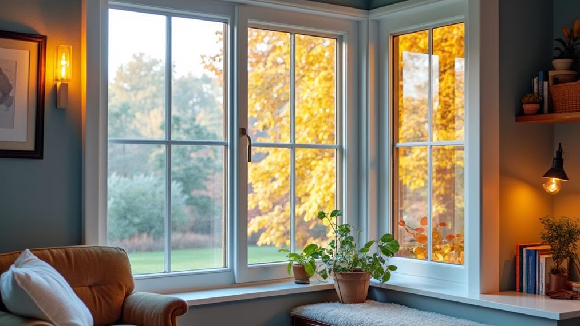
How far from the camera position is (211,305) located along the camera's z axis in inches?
138

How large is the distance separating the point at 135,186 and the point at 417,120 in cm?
173

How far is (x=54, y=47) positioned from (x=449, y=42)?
2.19 m

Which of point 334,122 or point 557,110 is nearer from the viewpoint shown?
point 557,110

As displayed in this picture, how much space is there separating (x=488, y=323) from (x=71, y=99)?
2.41 m

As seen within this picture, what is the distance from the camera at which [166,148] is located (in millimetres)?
3625

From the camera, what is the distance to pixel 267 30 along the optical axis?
3.97 meters

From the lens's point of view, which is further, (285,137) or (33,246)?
(285,137)

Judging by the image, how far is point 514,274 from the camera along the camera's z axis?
3639 mm

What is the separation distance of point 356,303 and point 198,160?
4.03 ft

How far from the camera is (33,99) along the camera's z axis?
315cm

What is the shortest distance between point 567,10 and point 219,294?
2.57 meters

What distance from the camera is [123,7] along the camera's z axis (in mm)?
3497

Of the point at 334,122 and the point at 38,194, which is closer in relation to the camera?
the point at 38,194

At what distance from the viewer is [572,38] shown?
11.9 feet

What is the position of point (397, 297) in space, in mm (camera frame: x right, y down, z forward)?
(639, 797, 3866)

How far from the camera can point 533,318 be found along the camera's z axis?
10.3 ft

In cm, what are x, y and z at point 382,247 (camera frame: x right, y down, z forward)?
(55, 50, 386)

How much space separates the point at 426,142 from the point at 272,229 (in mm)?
1076

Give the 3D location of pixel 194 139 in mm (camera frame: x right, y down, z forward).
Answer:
(-542, -132, 3715)

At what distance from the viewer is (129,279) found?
10.4 feet
